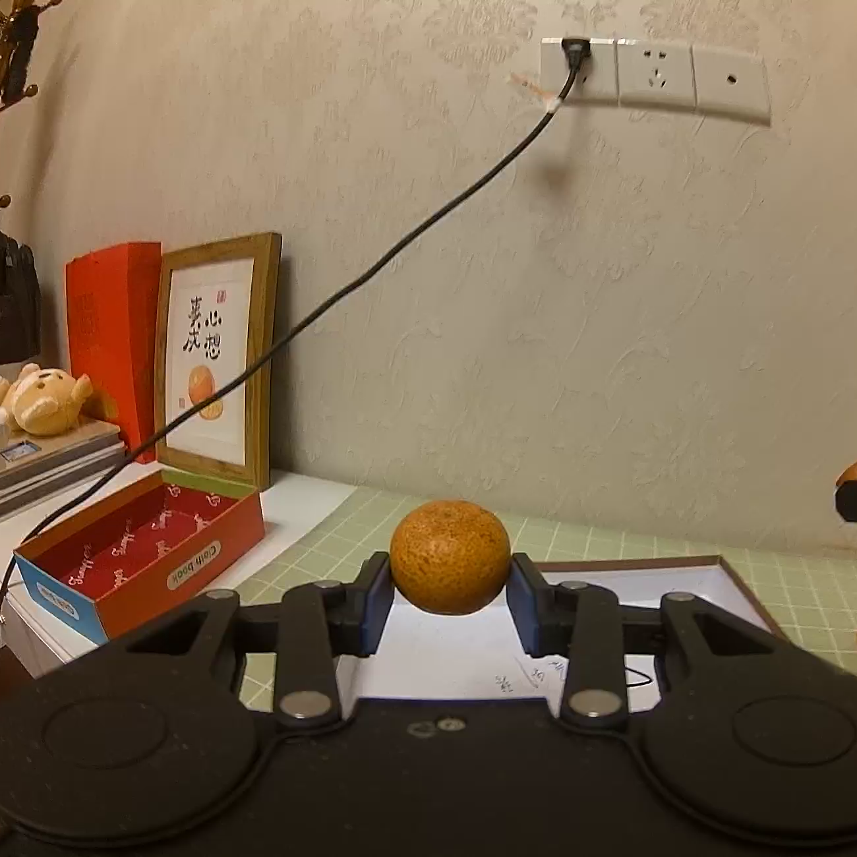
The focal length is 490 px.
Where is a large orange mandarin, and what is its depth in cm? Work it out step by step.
Location: (449, 556)
Edges: (389, 552), (509, 562)
Apparent span = √((509 − 389)² + (562 − 552)²) = 120 px
Real span ≈ 3.6 cm
Distance from the camera = focal length × real span ÷ apparent span = 490 × 3.6 ÷ 120 = 14.7 cm
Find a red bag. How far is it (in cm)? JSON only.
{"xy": [112, 329], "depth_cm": 64.9}
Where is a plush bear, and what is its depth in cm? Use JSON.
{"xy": [39, 399], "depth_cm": 58.5}
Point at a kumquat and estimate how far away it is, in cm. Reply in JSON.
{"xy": [854, 472], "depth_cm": 16.6}
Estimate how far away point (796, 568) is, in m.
0.443
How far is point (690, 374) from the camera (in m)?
0.489
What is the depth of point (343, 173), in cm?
55.0
